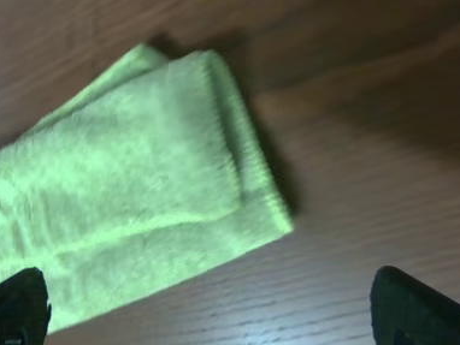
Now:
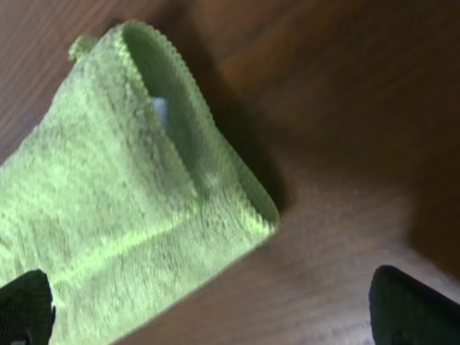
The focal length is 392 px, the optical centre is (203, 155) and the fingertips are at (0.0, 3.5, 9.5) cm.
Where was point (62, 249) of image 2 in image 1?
[77, 223]
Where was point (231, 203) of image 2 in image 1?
[267, 207]
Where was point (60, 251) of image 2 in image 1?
[75, 225]
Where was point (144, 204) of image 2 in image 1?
[184, 196]
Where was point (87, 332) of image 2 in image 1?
[96, 297]
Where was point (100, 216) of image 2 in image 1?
[131, 200]
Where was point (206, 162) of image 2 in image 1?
[245, 172]
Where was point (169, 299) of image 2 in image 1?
[189, 275]
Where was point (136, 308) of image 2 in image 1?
[156, 280]
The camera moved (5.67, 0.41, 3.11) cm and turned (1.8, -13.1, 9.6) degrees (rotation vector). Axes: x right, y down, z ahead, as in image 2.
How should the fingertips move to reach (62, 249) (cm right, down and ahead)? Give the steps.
Same point in image 1: (77, 223)
Lens distortion: small
Without the rotation = (77, 223) rotated by (-1.8, 13.1, -9.6) degrees = (183, 245)
Shift in x = 183 - 62 = 121 px
Pixels from centre = 183 - 203 = -20 px
Depth = (focal length · move right - pixels from centre · move ahead) / shift = (392 · 5.67 - (-20) · 3.11) / 121 = (2222.64 - (-62.2)) / 121 = 2284.84 / 121 = 18.9 cm
Right of the camera = (x - centre x) · depth / focal length = (62 - 203) · 18.9 / 392 = -6.8 cm
Down from the camera = (y - centre y) · depth / focal length = (249 - 155) · 18.9 / 392 = 4.5 cm
Offset = (right, down, depth) - fingertips = (-6.8, 4.5, 18.9) - (0.0, 3.5, 9.5) = (-6.8, 1.0, 9.4) cm
Between the fingers? no
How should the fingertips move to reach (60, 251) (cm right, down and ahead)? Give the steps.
Same point in image 1: (75, 225)
Lens distortion: small
Without the rotation = (75, 225) rotated by (-1.8, 13.1, -9.6) degrees = (182, 247)
Shift in x = 182 - 60 = 122 px
Pixels from centre = 182 - 203 = -21 px
Depth = (focal length · move right - pixels from centre · move ahead) / shift = (392 · 5.67 - (-21) · 3.11) / 122 = (2222.64 - (-65.31)) / 122 = 2287.95 / 122 = 18.8 cm
Right of the camera = (x - centre x) · depth / focal length = (60 - 203) · 18.8 / 392 = -6.9 cm
Down from the camera = (y - centre y) · depth / focal length = (251 - 155) · 18.8 / 392 = 4.6 cm
Offset = (right, down, depth) - fingertips = (-6.9, 4.6, 18.8) - (0.0, 3.5, 9.5) = (-6.9, 1.1, 9.3) cm
Between the fingers? no
